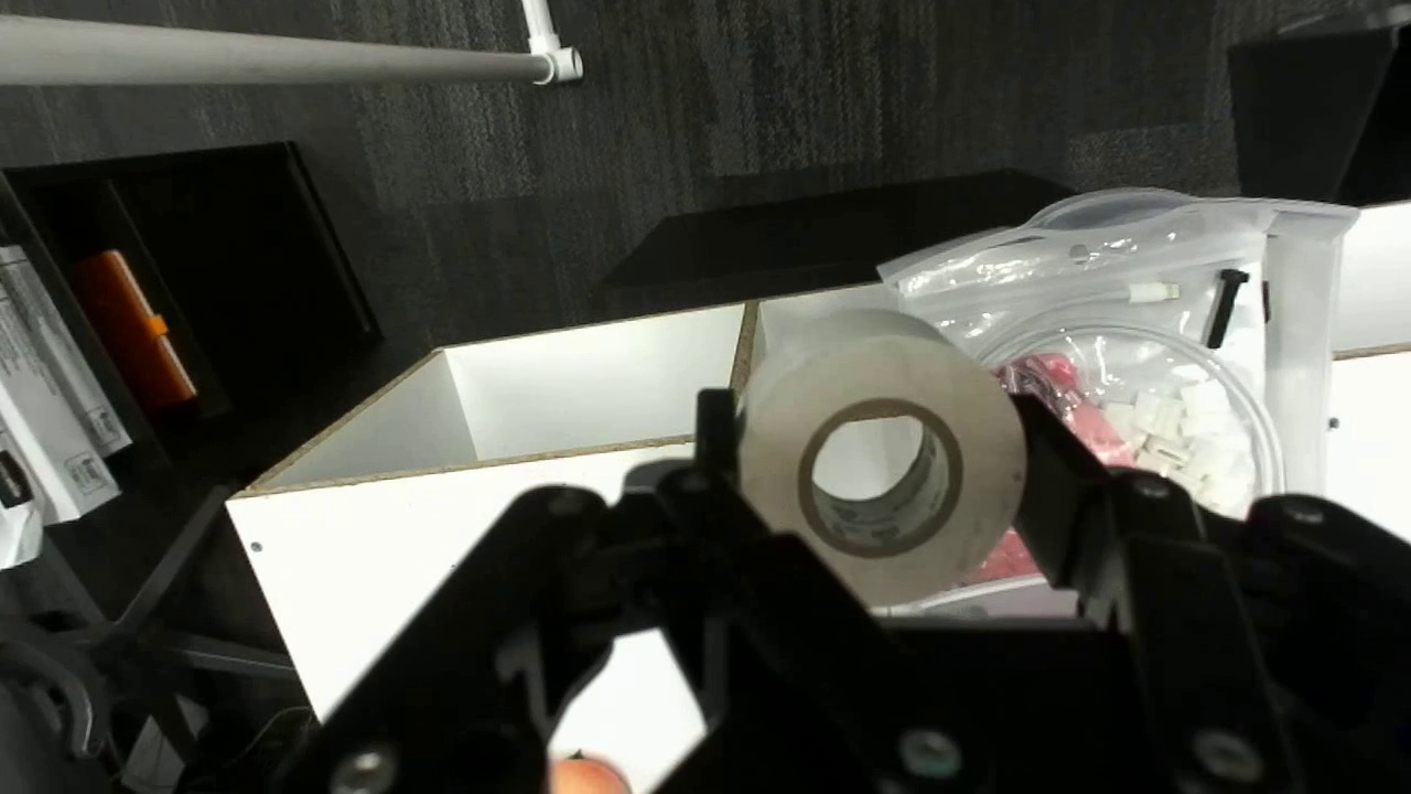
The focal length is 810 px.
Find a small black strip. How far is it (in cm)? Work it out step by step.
Position in the image: (1227, 309)
Edge pixels: (1205, 346), (1236, 269)
Size in pixels = √((1236 − 1205)² + (346 − 269)²) = 83 px
Physical size ≈ 3.2 cm
Depth = focal length × physical size ÷ size in pixels = 810 × 3.2 ÷ 83 = 31.2 cm
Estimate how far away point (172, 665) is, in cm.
141.7
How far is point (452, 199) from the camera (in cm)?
120.0
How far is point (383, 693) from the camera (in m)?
0.082
